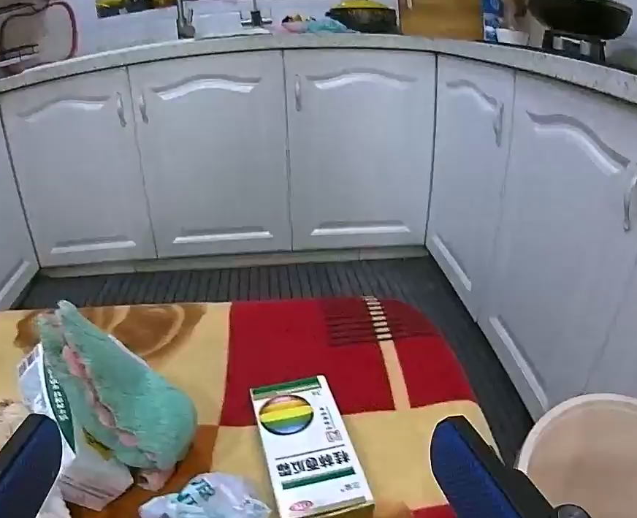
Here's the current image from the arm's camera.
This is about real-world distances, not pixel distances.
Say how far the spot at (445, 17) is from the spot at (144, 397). Close to 1.640 m.
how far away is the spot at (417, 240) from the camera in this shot About 1.572 m.
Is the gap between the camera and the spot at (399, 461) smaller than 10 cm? no
